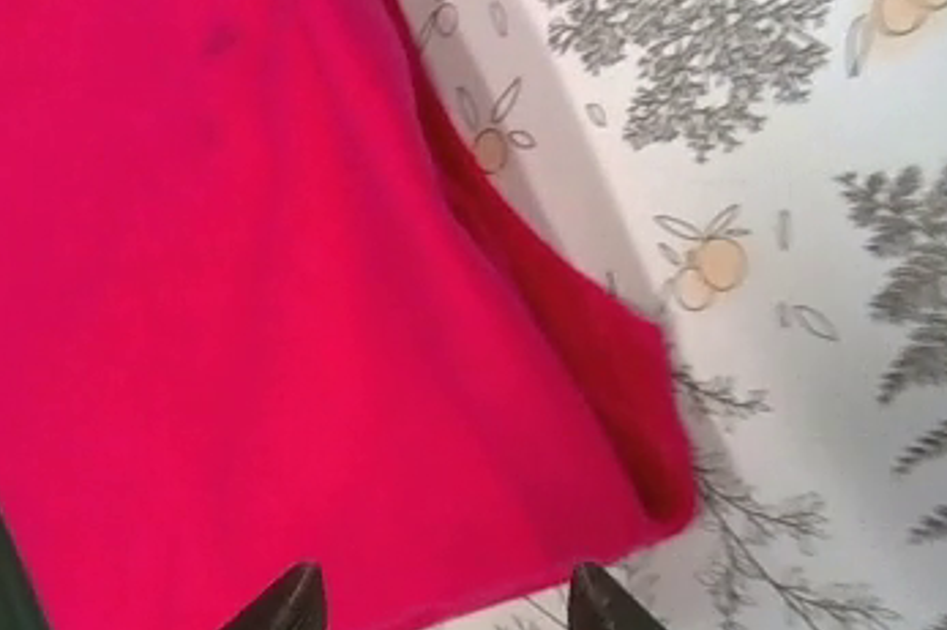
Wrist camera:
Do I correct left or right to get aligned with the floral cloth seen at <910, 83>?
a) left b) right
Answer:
b
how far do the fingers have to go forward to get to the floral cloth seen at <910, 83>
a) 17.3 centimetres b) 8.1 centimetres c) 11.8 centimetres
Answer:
b
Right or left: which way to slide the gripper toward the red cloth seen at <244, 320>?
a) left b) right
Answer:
a
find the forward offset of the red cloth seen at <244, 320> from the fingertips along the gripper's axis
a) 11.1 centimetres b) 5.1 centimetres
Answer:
a
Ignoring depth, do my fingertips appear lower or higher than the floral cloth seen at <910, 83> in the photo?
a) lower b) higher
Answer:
a
